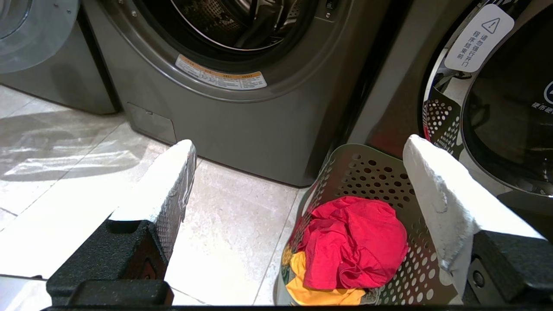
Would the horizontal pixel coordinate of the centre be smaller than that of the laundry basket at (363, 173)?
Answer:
Yes.
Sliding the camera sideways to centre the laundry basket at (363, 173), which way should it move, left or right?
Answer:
Right.
